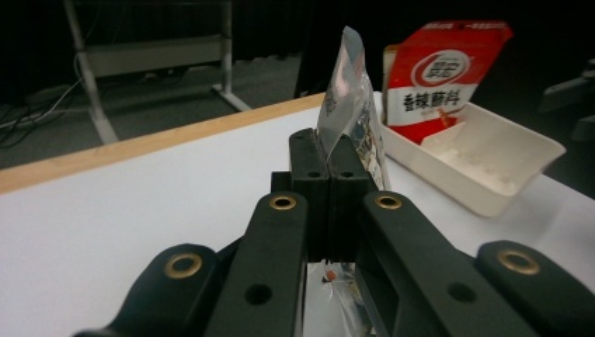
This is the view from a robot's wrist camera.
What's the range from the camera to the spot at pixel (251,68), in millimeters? About 2545mm
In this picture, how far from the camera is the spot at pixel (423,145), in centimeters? About 47.1cm
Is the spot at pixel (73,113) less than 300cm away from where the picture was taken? Yes
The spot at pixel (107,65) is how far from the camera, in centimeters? About 152.1cm
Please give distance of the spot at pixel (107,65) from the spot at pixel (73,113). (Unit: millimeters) About 377mm
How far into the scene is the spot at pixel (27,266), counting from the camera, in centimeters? About 27.8cm
